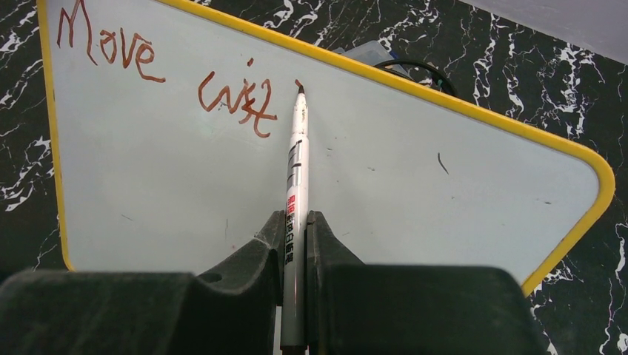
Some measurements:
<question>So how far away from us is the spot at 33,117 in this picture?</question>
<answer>40.0 cm</answer>
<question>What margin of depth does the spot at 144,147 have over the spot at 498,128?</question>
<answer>6.6 cm</answer>
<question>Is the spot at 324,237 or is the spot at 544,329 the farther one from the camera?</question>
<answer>the spot at 544,329</answer>
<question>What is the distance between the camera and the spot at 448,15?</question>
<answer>54.8 cm</answer>
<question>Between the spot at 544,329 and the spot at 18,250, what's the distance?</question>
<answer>58.1 cm</answer>
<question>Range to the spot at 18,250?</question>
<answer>33.8 cm</answer>
